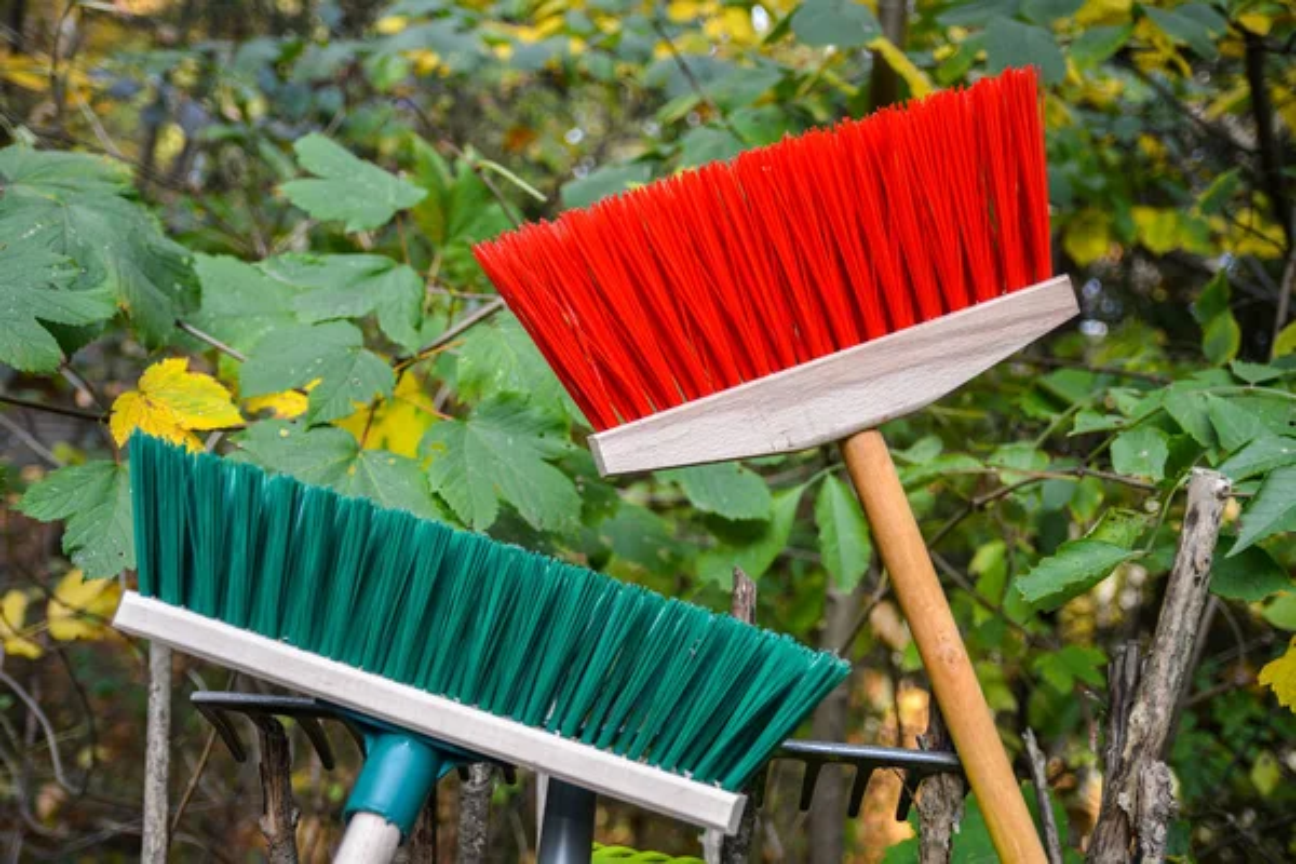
The span of the red broom near column 813, row 325 from edge to edge is 32.6 cm.
Of the yellow leaf near column 173, row 405 and the broom head block near column 428, row 713, the shallower in depth is the broom head block.
In real life, the broom head block near column 428, row 713 is about 36.8 cm long.
